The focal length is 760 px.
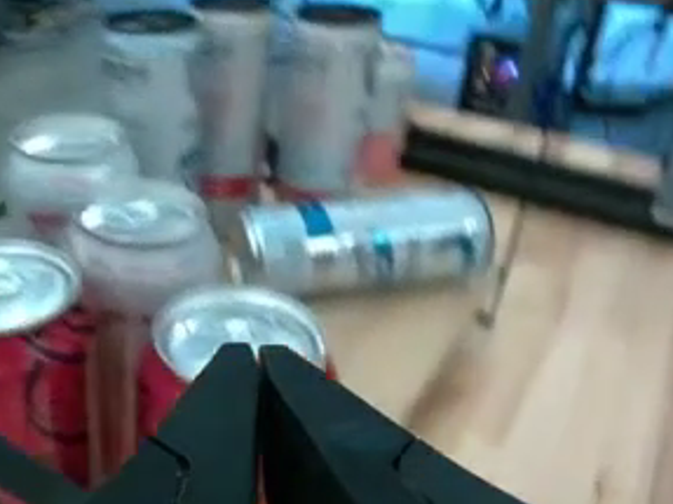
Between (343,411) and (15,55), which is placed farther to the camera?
(15,55)

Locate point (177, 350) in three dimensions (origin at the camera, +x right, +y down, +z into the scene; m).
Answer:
(-0.049, 0.030, 0.226)

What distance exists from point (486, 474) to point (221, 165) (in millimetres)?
241

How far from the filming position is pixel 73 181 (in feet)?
1.091

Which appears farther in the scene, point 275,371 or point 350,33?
point 350,33

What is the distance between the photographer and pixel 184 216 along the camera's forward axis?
304 millimetres

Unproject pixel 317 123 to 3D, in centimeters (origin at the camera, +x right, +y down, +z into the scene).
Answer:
(-1.4, -8.1, 48.4)

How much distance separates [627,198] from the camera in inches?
29.58

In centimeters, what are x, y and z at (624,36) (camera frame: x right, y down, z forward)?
(111.2, -85.6, 327.2)

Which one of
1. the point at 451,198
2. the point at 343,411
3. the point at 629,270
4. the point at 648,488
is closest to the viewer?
the point at 343,411

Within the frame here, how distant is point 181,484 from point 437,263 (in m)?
0.430

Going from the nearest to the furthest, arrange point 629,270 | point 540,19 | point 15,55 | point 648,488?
point 648,488, point 629,270, point 540,19, point 15,55

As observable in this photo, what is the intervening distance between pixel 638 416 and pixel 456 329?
0.125m

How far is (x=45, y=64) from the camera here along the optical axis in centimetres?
343.5

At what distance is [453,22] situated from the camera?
13.988 ft

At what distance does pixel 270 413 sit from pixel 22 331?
0.534 ft

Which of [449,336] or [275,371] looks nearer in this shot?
[275,371]

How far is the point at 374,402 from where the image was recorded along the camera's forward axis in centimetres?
40.8

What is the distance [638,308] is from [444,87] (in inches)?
116.62

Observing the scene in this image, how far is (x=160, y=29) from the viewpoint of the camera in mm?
392

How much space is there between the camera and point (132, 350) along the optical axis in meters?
0.265

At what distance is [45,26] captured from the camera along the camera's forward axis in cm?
391.8

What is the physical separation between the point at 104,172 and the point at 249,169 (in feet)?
0.565
